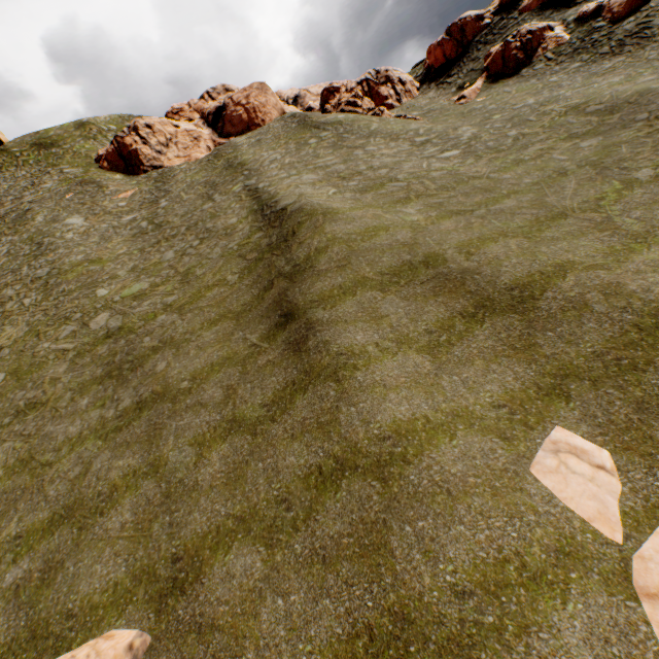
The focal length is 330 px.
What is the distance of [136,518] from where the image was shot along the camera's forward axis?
960 centimetres

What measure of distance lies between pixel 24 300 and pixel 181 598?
2468cm

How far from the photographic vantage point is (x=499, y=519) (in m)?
6.45

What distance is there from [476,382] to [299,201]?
49.0 ft

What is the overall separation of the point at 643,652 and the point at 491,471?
307 centimetres

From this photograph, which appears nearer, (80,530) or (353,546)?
(353,546)

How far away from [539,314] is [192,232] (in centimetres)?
2296

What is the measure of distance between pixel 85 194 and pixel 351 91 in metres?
33.3

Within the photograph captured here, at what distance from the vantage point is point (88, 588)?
8.59 meters

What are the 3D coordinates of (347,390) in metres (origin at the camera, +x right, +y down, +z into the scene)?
(0.52, 1.78, 9.59)

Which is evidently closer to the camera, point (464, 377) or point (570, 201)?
point (464, 377)

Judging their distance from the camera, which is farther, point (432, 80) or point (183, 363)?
point (432, 80)

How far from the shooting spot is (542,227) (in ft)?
43.2

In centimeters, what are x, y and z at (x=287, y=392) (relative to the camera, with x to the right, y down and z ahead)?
(-135, 205, 1066)

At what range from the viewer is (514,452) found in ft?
24.5

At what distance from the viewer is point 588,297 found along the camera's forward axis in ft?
31.8

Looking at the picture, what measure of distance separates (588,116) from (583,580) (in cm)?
2432

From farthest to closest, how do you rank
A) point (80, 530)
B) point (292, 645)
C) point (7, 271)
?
point (7, 271), point (80, 530), point (292, 645)

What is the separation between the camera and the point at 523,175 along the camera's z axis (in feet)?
56.6

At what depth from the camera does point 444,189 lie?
1814cm

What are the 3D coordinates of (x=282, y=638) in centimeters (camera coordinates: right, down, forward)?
(-90, 591, 630)

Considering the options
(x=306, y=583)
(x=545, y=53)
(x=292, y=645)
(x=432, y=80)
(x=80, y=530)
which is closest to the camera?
(x=292, y=645)

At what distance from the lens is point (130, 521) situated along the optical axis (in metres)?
9.59
